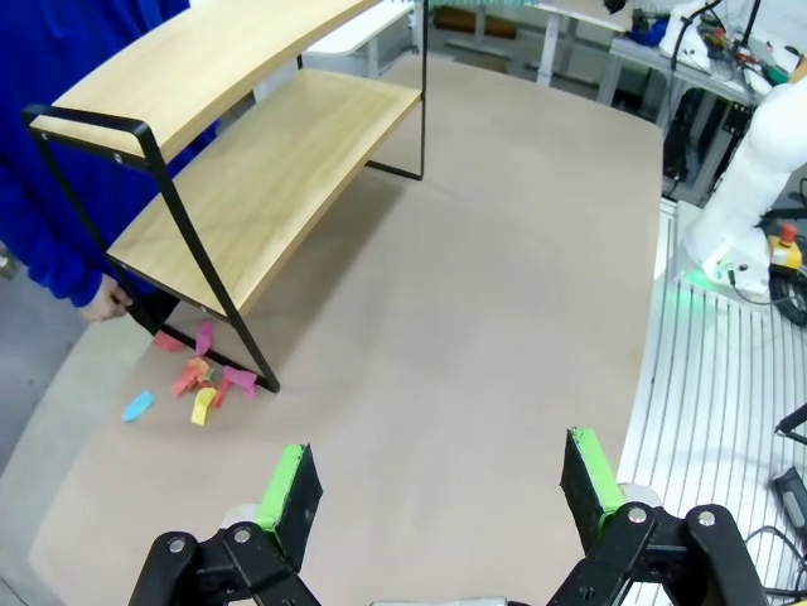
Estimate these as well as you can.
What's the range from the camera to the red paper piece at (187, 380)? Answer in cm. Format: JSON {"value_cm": 51.7}
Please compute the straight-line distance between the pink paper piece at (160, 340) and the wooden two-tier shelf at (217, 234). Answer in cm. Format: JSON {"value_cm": 21.0}
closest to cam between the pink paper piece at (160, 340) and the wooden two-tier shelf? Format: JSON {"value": "wooden two-tier shelf"}
